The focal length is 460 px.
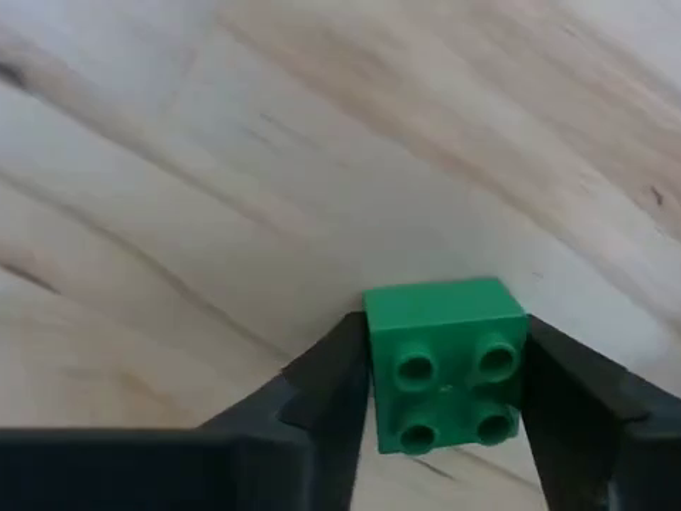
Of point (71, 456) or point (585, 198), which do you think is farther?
point (585, 198)

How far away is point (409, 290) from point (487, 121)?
1.54 inches

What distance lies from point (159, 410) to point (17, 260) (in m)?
0.045

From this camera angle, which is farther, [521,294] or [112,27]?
[521,294]

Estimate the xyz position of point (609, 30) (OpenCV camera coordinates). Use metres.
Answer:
(0.053, -0.044, 0.085)

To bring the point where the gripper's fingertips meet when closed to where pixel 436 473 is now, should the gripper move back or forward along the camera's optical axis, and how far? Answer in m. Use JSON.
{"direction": "forward", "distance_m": 0.020}

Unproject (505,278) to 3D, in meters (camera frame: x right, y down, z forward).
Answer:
(0.039, 0.005, 0.105)

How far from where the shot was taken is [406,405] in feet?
0.308

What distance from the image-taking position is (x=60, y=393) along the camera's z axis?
0.111m

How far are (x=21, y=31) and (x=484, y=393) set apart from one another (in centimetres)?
10.7

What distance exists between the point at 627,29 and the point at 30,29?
0.357ft

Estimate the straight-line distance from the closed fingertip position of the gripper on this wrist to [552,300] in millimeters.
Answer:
31

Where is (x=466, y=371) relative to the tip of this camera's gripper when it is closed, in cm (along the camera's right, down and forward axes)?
(0.3, 0.4, -1.6)

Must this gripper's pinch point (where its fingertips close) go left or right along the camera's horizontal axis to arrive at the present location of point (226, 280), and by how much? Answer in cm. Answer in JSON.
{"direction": "left", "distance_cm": 4.6}

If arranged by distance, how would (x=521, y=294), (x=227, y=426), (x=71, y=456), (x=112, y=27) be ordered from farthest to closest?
(x=521, y=294) > (x=112, y=27) > (x=227, y=426) > (x=71, y=456)

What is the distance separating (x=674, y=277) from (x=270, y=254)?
9.8cm

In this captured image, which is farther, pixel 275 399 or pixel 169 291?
pixel 169 291

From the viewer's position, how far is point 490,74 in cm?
8.8

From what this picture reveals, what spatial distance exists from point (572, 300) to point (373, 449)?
65 millimetres

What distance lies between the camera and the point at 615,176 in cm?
9.6

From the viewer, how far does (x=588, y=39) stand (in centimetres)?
8.6

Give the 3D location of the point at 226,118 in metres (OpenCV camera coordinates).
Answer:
(-0.021, -0.026, 0.090)

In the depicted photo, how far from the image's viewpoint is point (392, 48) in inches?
3.38

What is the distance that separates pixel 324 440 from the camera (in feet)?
0.234

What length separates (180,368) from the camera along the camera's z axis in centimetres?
11.0

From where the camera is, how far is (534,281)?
4.15 inches

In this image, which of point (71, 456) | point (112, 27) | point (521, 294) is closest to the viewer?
point (71, 456)
